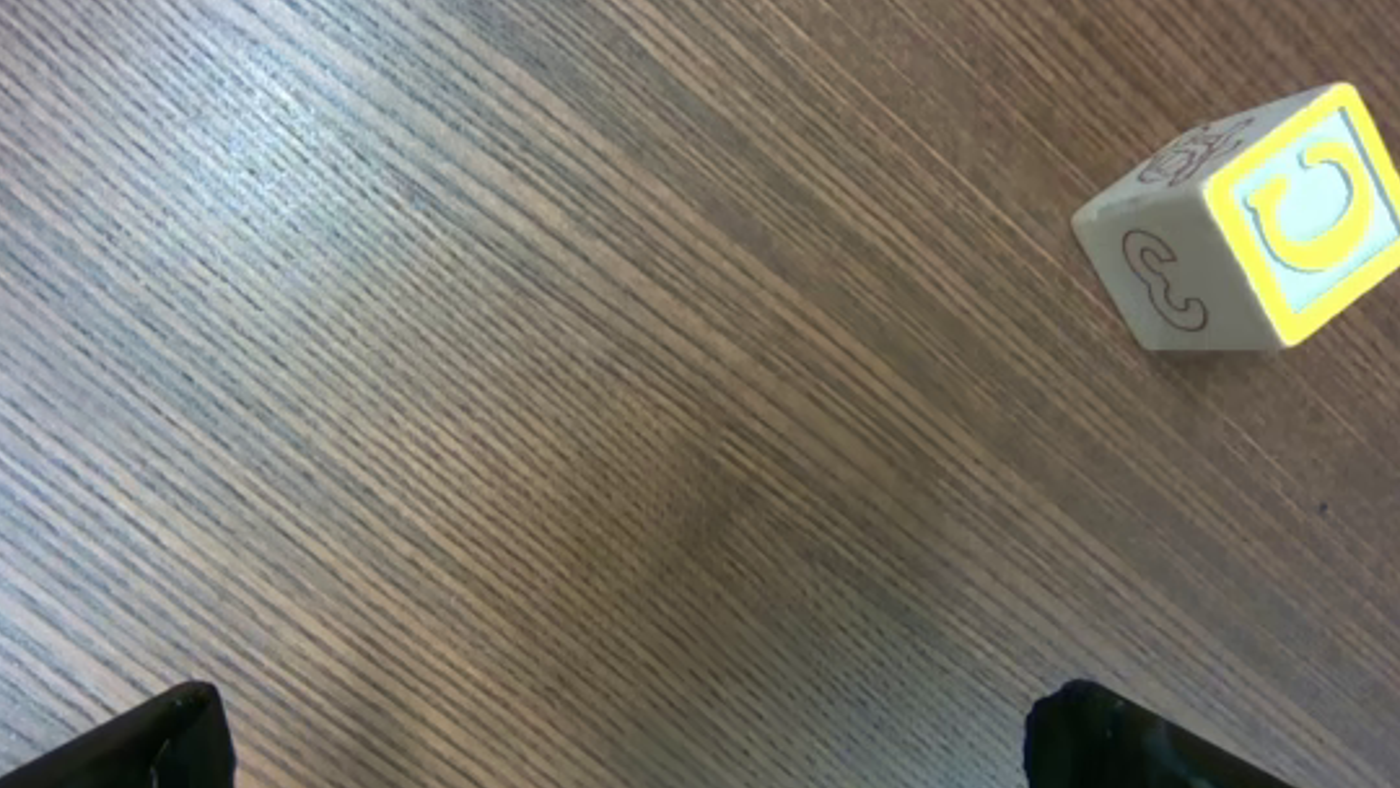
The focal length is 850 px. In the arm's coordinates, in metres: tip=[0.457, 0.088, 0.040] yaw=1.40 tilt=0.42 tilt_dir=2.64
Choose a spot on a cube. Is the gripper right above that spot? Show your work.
Cube: pixel (1256, 224)
Where the gripper would land: (598, 606)
Gap right in the picture ~ 0.096 m
Gap up in the picture ~ 0.063 m
Picture right, in the arm's axes = (cos(yaw), sin(yaw)) = (cos(1.40), sin(1.40)) = (0.170, 0.985)
Picture up, in the arm's axes = (-sin(yaw), cos(yaw)) = (-0.985, 0.170)
Move = gap right * picture right + gap up * picture up = 0.096 * (0.170, 0.985) + 0.063 * (-0.985, 0.170) = (-0.046, 0.105) m
Goal = tip + move = (0.457, 0.088) + (-0.046, 0.105) = (0.411, 0.193) m
Length of the move = sqrt((-0.046)**2 + 0.105**2) = 0.115 m
Lined up (within 0.02 m)? 0.115 >= 0.02, so no
